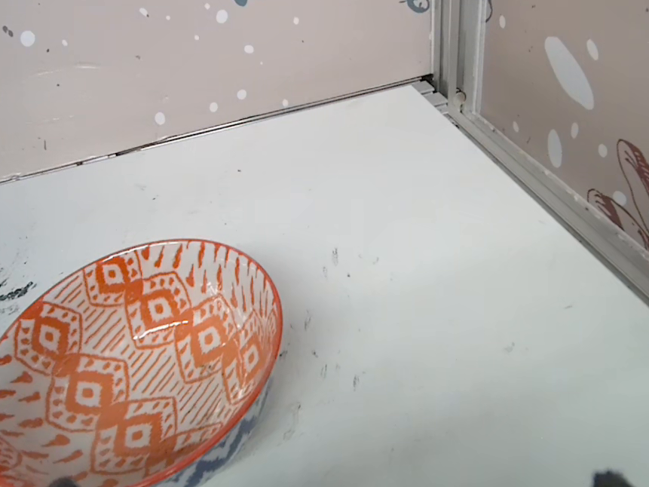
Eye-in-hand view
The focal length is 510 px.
whats closer to the camera the spot at pixel (226, 158) or the spot at pixel (365, 405)
=> The spot at pixel (365, 405)
How far is it from the spot at pixel (439, 347) over to the spot at pixel (612, 136)? Answer in mm.
=> 211 mm
Estimate depth: the spot at pixel (274, 229). Answer in mm.
=> 339 mm
